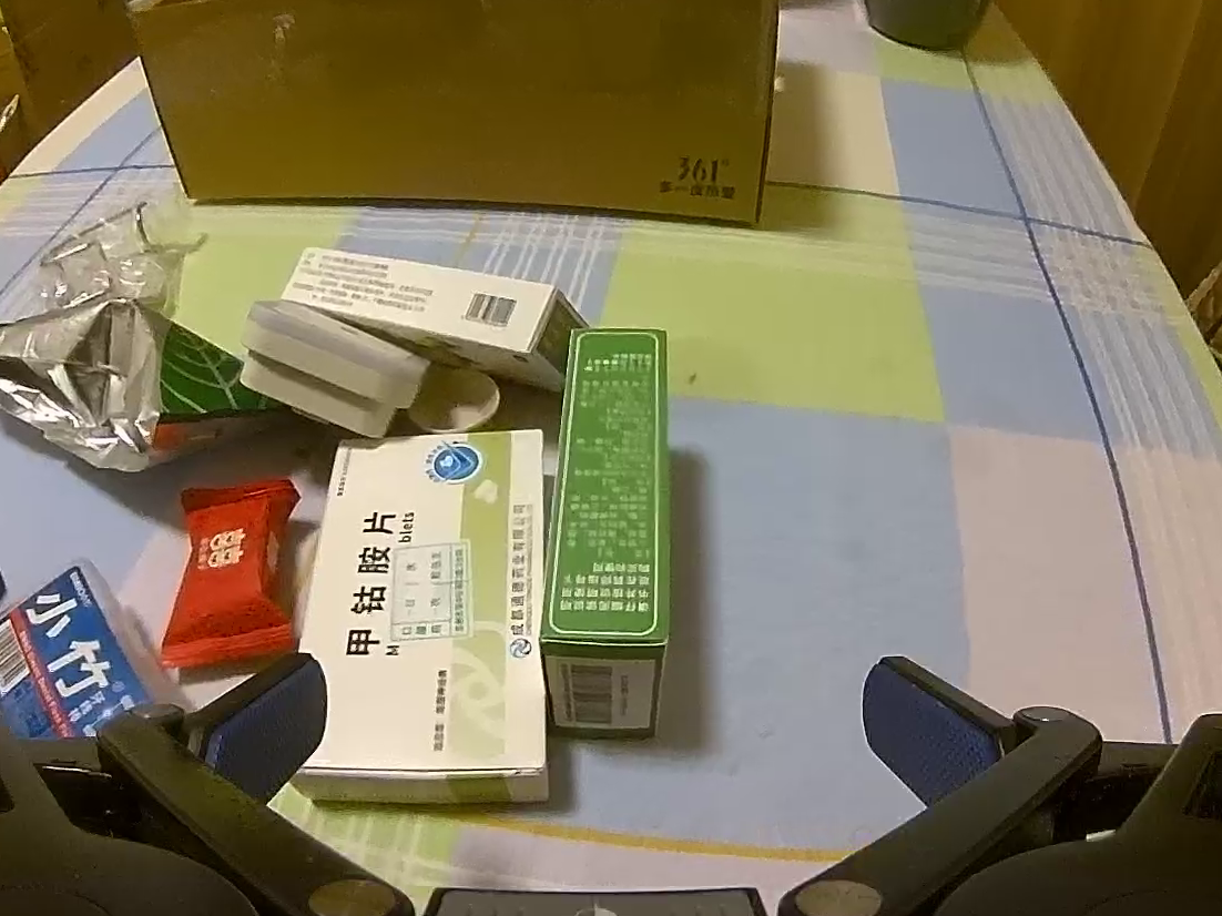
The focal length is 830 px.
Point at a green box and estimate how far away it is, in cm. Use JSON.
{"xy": [609, 519], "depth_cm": 21.2}
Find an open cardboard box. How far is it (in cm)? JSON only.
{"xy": [476, 53], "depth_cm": 34.7}
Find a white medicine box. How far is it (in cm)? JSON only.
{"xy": [431, 641], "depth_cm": 22.4}
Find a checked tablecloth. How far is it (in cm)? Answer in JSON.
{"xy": [875, 475], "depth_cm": 29.3}
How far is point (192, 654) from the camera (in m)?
0.235
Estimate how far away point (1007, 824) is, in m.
0.065
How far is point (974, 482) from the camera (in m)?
0.290
